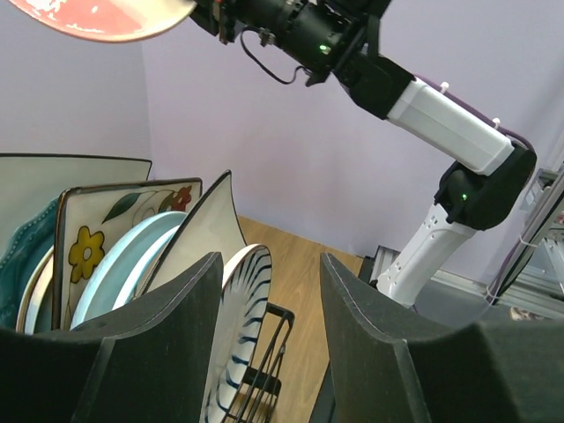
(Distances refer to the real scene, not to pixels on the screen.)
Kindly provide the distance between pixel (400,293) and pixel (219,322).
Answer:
37.2 centimetres
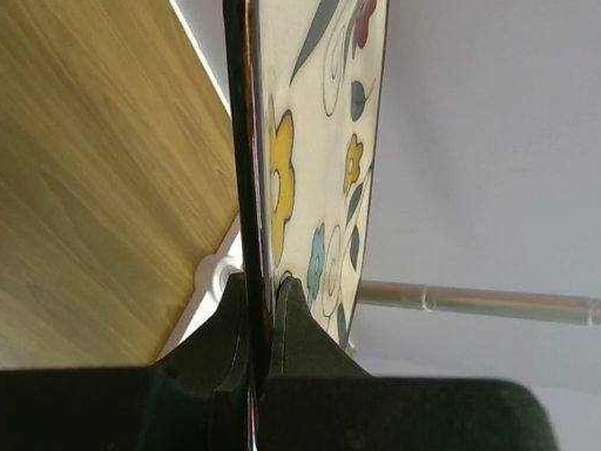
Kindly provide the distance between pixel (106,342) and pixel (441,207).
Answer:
42.6 centimetres
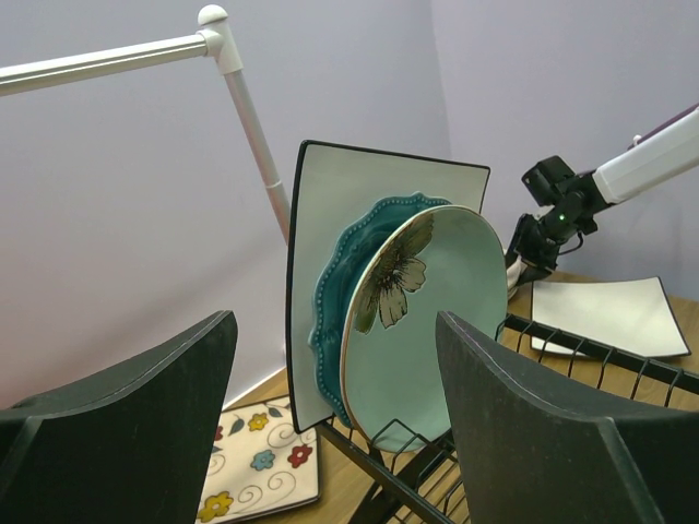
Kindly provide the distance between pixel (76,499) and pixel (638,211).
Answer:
92.7 centimetres
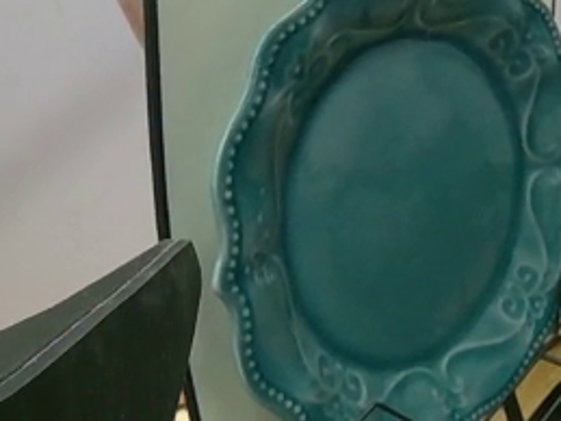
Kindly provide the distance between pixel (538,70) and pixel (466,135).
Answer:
4.9 centimetres
